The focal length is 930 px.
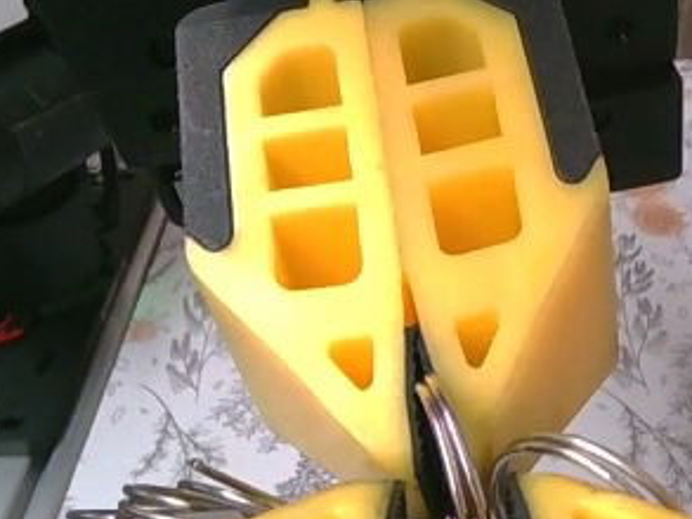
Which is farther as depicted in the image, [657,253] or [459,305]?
[657,253]

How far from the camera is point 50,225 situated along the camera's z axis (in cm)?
43.6

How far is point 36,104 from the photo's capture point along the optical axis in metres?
0.39

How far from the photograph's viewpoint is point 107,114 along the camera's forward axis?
0.16m

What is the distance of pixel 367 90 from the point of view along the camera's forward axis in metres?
0.12

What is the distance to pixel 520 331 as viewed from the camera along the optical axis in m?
0.10

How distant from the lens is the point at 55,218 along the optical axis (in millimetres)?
437

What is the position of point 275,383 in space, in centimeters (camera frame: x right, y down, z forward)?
(-0.8, 1.4, 11.1)

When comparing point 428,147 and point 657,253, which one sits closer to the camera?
point 428,147

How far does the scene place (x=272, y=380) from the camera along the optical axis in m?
0.11

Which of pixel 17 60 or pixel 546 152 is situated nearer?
pixel 546 152

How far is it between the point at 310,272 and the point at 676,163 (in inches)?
3.37

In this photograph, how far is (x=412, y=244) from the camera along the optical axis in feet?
0.35

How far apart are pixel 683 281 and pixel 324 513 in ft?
1.36

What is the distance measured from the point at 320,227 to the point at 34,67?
1.033 feet

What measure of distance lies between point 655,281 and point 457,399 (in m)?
0.39

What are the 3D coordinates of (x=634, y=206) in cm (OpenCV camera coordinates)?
(16.4, -3.0, 51.0)

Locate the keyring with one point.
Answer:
[445, 461]
